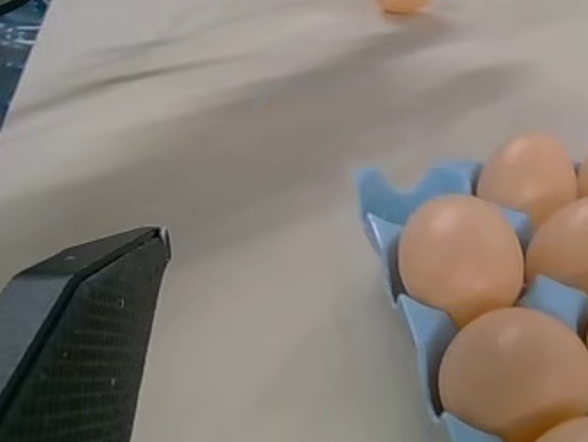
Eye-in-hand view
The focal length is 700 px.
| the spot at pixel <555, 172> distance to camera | 26.8 centimetres |
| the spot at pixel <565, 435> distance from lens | 16.2 centimetres |
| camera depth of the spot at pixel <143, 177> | 35.1 centimetres |
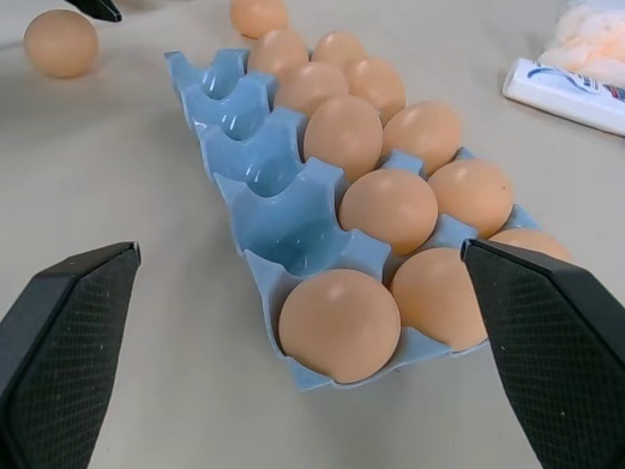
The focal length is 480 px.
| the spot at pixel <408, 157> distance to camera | 24.4 centimetres |
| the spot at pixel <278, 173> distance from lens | 23.6 centimetres |
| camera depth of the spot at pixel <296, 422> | 17.3 centimetres |
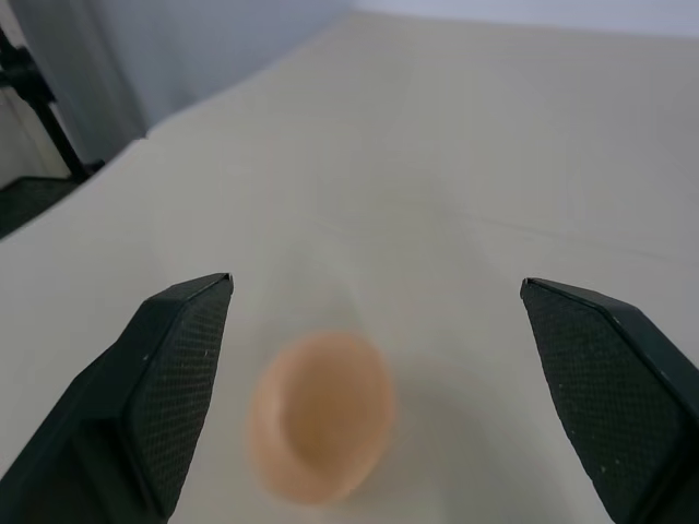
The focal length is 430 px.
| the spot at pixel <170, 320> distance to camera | 7.0 centimetres |
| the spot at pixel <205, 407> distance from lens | 8.6 centimetres |
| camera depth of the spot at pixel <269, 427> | 13.2 centimetres |
